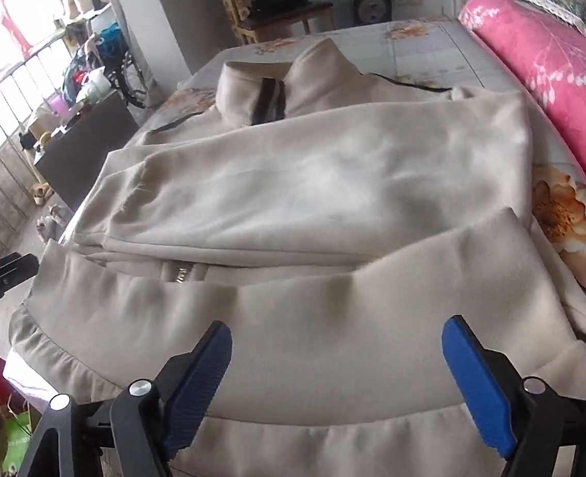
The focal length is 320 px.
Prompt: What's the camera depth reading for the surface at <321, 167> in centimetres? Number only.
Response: 24.3

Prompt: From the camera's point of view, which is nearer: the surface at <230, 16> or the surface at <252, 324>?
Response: surface at <252, 324>

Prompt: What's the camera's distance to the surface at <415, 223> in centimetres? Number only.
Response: 17.3

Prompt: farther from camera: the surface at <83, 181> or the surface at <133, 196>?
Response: surface at <83, 181>

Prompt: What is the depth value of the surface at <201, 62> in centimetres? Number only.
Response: 161.8

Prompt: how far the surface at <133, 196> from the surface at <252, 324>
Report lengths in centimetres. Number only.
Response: 20.6

